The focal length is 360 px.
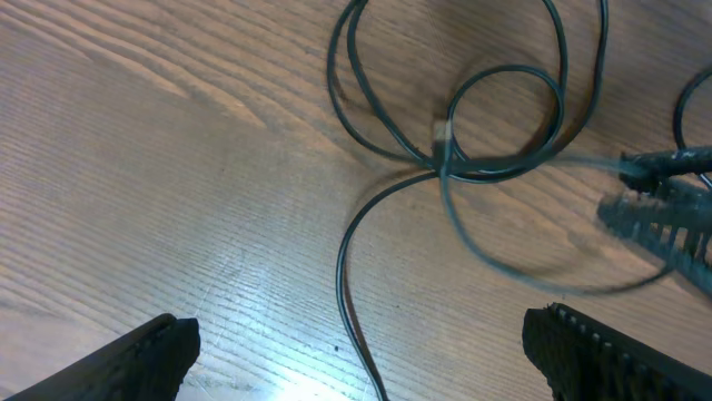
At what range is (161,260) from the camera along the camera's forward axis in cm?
26.3

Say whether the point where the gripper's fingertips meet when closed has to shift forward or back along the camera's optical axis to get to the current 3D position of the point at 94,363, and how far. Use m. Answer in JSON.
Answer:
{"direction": "back", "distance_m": 0.031}

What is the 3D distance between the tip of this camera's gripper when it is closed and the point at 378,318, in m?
0.182

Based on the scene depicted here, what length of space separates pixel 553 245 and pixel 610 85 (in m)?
0.130

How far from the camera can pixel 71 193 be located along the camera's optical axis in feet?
0.854

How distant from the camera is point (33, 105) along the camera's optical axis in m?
0.259

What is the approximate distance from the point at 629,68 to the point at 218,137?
314mm

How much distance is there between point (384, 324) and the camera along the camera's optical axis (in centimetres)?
26.9

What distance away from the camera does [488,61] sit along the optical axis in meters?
0.269

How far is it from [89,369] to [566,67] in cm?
31.9

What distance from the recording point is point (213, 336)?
0.868 ft

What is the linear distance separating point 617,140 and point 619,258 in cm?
9.0

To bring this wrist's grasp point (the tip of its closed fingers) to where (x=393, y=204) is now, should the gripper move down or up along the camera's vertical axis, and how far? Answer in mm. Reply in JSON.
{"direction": "up", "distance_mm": 31}

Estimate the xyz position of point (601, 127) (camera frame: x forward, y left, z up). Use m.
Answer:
(0.272, -0.184, 0.056)

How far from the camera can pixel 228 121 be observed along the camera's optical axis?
0.864 feet

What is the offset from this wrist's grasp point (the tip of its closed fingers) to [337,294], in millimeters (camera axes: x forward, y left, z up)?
(172, 15, -35)

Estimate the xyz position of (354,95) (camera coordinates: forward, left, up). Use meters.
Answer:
(0.266, 0.004, 0.078)

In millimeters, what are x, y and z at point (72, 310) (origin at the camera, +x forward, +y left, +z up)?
(261, 210, -80)

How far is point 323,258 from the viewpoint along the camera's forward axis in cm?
26.7

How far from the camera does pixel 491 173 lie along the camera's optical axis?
269mm

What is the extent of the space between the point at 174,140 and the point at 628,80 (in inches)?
13.53

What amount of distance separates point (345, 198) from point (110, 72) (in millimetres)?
194
